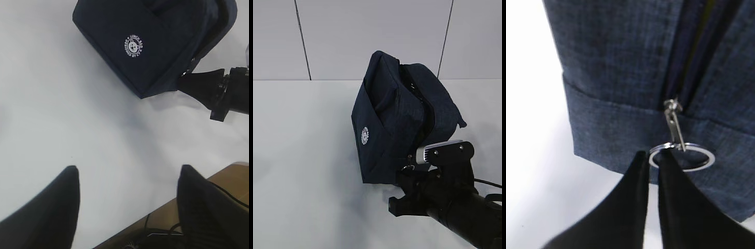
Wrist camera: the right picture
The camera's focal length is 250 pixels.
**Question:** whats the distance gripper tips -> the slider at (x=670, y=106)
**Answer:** 0.044 metres.

